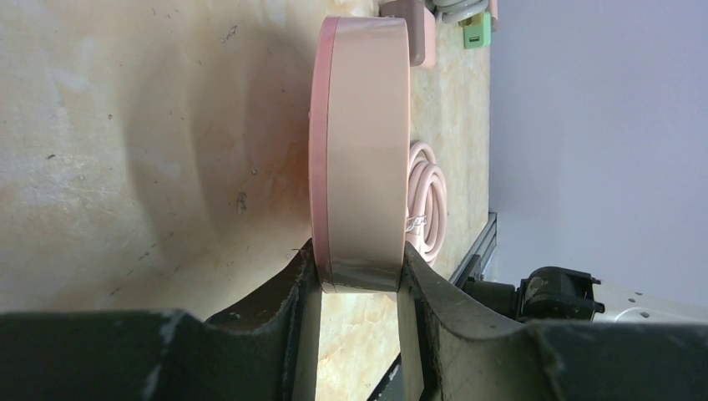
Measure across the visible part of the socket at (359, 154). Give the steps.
Real size: about 2.8 cm
Endpoints: (309, 154), (409, 154)
Size in pixels = 409 - 309 = 100 px
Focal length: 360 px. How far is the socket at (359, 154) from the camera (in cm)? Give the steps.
Depth = focal length * real size / size in pixels = 360 * 2.8 / 100 = 10.1 cm
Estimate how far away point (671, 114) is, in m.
0.582
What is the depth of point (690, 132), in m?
0.576
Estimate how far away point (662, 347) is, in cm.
3.2
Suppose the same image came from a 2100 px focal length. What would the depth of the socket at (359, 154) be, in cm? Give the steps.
Depth = focal length * real size / size in pixels = 2100 * 2.8 / 100 = 58.8 cm
